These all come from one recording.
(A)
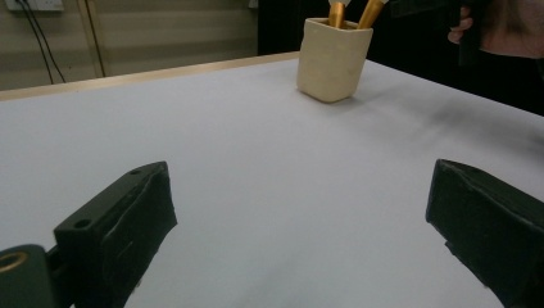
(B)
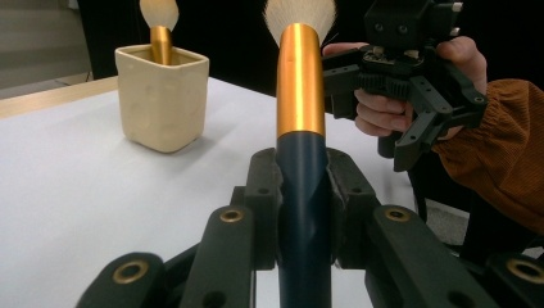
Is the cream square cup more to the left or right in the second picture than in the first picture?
left
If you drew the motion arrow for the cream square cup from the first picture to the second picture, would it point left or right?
left
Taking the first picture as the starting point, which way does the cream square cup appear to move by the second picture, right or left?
left
